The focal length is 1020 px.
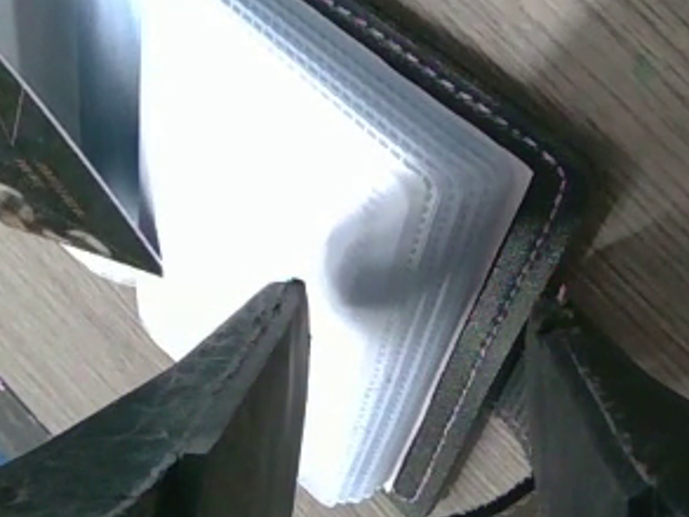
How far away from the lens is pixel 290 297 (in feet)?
0.466

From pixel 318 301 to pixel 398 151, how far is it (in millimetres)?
39

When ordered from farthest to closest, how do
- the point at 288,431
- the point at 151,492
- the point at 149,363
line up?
the point at 149,363
the point at 288,431
the point at 151,492

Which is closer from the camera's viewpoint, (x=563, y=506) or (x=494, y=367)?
(x=563, y=506)

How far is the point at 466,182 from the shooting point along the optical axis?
4.99 inches

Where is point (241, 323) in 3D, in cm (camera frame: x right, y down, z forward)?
(-1.3, 0.8, 13.0)

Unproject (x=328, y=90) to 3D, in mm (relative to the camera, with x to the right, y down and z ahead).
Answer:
(-2, -22, 133)

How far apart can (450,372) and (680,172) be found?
0.049m

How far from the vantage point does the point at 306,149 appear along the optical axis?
14.3 cm

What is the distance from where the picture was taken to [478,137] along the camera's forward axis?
0.412 ft

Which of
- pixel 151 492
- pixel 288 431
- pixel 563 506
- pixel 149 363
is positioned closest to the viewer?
pixel 151 492

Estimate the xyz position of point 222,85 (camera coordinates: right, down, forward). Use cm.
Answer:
(-1.7, -2.5, 14.9)

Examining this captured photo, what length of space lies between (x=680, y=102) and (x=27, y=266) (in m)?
0.201

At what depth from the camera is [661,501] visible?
0.071 meters

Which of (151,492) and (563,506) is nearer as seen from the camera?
(151,492)

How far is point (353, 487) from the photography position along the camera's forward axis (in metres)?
0.187

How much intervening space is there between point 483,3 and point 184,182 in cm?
6.7

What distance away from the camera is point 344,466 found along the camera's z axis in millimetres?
184

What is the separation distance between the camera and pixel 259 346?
119 mm

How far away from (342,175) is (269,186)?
1.8cm

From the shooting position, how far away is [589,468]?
0.089m

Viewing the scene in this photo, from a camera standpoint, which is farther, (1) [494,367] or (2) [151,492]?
(1) [494,367]

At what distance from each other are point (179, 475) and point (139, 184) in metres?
0.105
